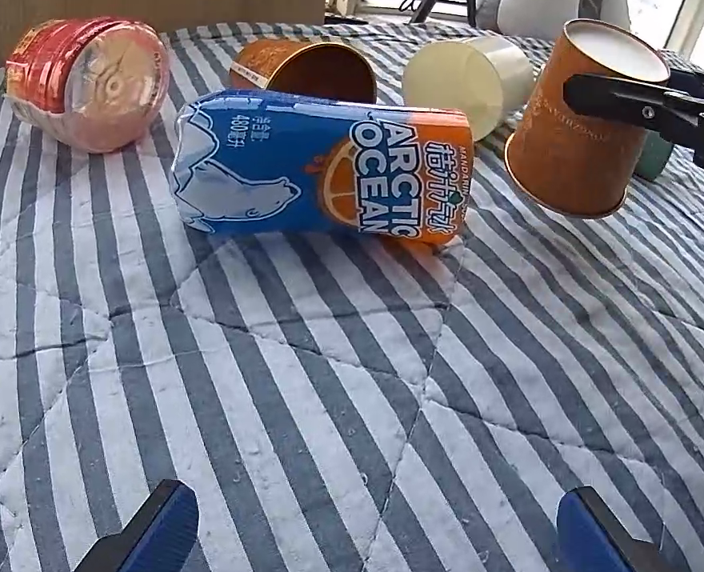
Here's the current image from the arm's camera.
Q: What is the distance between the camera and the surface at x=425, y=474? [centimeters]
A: approximately 15.2 centimeters
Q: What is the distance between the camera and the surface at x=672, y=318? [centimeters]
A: approximately 22.8 centimeters
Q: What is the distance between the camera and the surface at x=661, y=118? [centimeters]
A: approximately 15.2 centimeters
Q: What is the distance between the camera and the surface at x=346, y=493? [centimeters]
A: approximately 14.5 centimeters
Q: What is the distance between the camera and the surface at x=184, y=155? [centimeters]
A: approximately 19.2 centimeters
